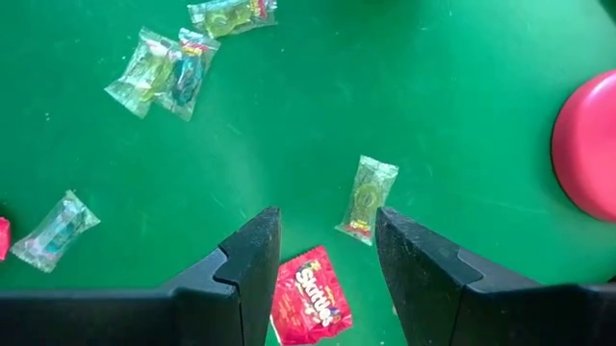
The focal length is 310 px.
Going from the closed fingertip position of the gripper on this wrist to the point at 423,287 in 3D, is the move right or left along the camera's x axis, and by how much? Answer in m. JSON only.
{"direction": "right", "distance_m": 0.017}

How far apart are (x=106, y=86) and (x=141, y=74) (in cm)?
3.6

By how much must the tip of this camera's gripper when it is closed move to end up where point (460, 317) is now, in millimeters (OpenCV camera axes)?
(19, 10, -50)

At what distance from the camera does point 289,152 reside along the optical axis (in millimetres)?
292

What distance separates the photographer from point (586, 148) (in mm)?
270

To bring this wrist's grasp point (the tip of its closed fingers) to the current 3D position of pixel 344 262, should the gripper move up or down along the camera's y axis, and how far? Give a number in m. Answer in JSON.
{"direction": "down", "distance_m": 0.068}

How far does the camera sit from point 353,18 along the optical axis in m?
0.29

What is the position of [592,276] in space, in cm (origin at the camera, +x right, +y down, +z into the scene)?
(27.1, 10.0, 29.4)

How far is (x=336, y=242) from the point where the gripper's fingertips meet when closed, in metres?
0.19

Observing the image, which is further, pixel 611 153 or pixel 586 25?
pixel 586 25

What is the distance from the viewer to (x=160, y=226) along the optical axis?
292mm

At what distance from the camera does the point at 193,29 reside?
11.42 inches

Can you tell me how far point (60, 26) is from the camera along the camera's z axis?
290 mm

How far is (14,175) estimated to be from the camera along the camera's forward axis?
0.954 feet

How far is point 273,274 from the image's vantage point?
0.09 m

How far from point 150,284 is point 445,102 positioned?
0.33m

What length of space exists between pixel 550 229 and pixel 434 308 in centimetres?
30.4

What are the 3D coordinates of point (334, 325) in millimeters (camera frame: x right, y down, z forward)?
(26, 144, 290)

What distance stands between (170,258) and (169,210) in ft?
0.15

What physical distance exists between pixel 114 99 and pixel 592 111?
0.43 meters

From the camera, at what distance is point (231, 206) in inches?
11.50

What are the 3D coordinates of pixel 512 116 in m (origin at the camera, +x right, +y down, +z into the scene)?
(0.195, -0.051, 0.294)

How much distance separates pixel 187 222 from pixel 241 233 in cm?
23.1
